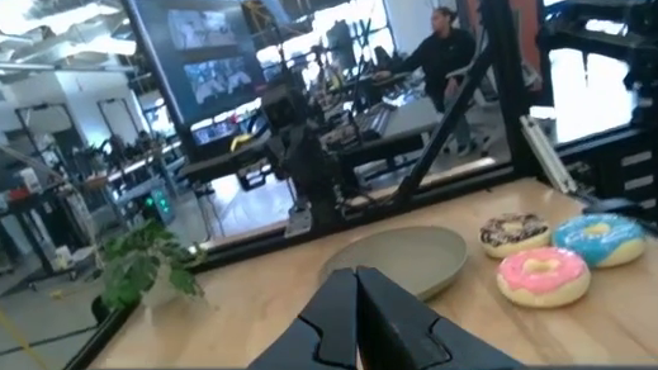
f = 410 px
Depth of the surface at <75, 27> from the viewer in metres?
Looks like 4.47 meters.
From the surface at <525, 250>, how far is the surface at <18, 15> in metres?
I'd say 5.38 meters.
I need to know if the surface at <181, 265> is closer than 1 meter to the camera.
Yes
distance from the surface at <94, 22> to the surface at <132, 188> in metres?
About 1.91 meters, straight-line.
